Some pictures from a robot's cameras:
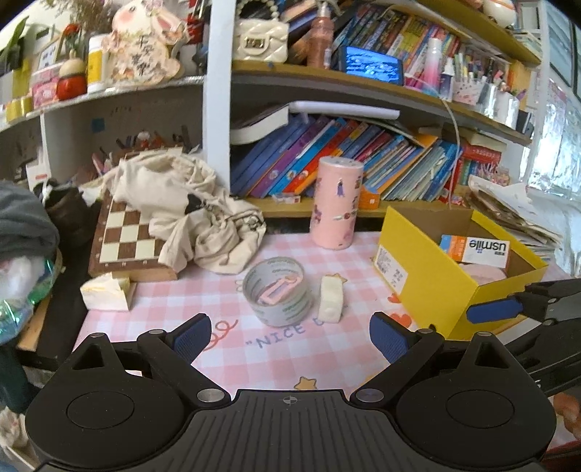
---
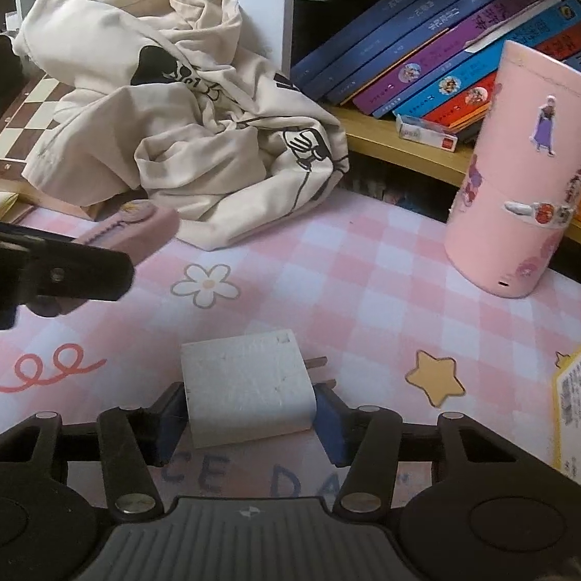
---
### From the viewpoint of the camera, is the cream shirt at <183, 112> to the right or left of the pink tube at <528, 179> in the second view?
left

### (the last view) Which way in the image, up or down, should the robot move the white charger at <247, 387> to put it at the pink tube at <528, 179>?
up

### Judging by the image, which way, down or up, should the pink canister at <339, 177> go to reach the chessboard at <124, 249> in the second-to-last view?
down

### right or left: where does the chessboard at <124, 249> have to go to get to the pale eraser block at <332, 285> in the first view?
right

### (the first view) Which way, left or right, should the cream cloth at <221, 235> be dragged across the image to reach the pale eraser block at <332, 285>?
right

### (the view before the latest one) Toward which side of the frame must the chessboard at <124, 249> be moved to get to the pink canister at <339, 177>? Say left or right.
right

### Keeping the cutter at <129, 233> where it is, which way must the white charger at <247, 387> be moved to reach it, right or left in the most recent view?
left

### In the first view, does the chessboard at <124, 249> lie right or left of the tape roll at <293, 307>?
left

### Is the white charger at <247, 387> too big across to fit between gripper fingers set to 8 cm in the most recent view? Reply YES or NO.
NO.

